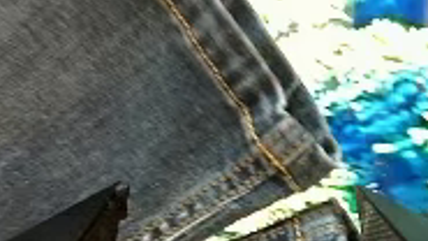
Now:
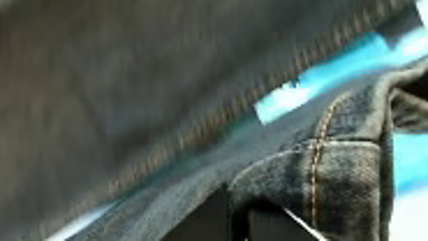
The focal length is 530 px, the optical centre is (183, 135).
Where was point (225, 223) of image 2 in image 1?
on the gripper
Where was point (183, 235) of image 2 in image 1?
on the gripper
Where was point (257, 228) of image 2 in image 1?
on the gripper
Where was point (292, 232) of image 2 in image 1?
on the gripper
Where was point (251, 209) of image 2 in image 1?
on the gripper
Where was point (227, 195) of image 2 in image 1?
on the gripper
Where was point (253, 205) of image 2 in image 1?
on the gripper
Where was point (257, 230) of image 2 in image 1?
on the gripper
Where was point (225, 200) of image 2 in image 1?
on the gripper
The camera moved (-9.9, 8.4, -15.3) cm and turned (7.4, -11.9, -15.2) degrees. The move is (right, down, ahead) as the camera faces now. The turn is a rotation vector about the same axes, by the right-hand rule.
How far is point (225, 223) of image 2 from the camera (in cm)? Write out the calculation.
Same point in image 1: it moves with the camera, so can't triangulate
Estimated depth ≈ 13.3 cm
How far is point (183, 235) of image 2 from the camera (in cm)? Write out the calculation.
Same point in image 1: it moves with the camera, so can't triangulate
Estimated depth ≈ 12.5 cm
